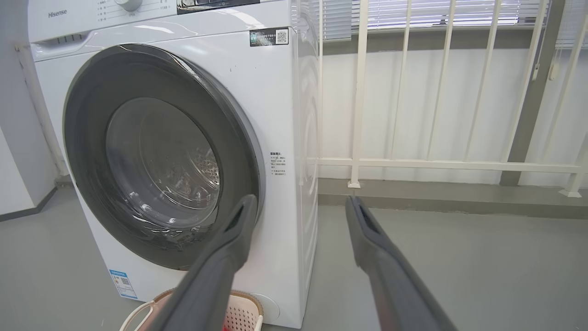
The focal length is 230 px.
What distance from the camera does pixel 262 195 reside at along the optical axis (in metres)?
0.440

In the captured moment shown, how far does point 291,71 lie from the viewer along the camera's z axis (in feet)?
1.243

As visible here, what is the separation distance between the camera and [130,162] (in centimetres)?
55.1

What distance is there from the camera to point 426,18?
100.1cm

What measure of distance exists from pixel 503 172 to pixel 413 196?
55.2cm

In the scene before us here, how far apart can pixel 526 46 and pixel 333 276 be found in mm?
1347

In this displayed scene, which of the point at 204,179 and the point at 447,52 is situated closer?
the point at 204,179

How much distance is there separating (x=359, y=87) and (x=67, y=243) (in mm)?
1540

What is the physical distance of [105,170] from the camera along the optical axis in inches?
20.45

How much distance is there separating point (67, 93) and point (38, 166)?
1.242m

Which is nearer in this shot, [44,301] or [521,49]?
[44,301]

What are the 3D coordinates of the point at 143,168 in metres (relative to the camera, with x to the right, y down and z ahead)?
(-0.381, 0.013, 0.575)

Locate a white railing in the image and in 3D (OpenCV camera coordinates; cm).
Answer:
(436, 163), at (75.3, 0.4, 116.5)

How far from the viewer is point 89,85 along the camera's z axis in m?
0.427

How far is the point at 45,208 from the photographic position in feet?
4.296

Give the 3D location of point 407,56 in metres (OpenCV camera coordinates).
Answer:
(0.556, -0.513, 1.072)

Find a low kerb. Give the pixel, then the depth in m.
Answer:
(459, 197), 1.160 m

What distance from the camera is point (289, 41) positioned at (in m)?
0.366

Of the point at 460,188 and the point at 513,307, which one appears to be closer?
the point at 513,307
